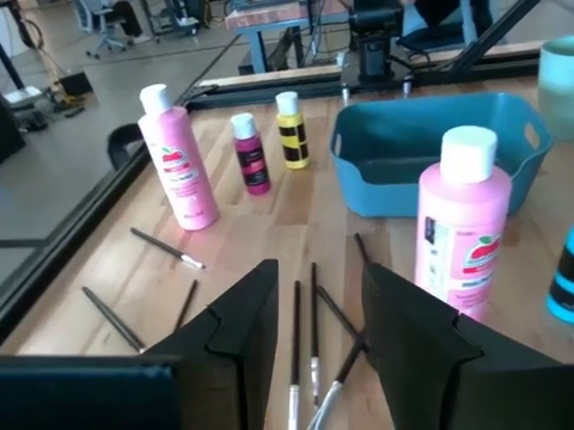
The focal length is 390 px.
Input: Moving the small magenta bottle at pixel (x=249, y=147) horizontally to reach the pink bottle at pixel (x=464, y=201): right or left?
Output: Right
Input: Hey, can you tell me whether the pink bottle at pixel (x=464, y=201) is closer to the camera or farther from it than the small magenta bottle at pixel (x=249, y=147)?
Output: Closer
